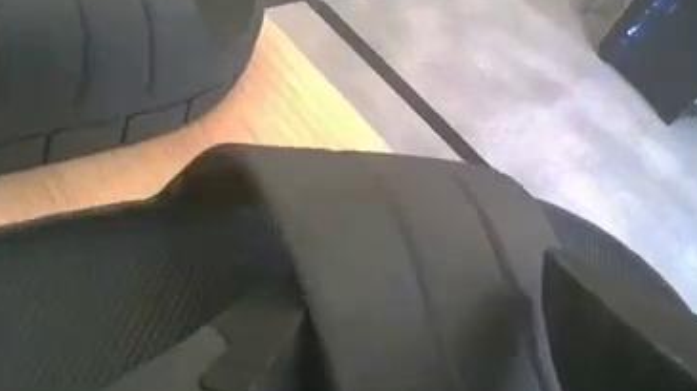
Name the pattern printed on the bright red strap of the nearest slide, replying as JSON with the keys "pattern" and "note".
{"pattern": null, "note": "The strap is dark grey, not bright red, and has grooved lines rather than a printed pattern."}
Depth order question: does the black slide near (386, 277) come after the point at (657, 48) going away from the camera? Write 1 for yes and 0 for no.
0
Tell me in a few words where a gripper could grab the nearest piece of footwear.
By the wide strap.
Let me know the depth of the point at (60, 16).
Somewhere near 0.16 m.
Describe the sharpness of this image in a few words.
Soft and somewhat blurry.
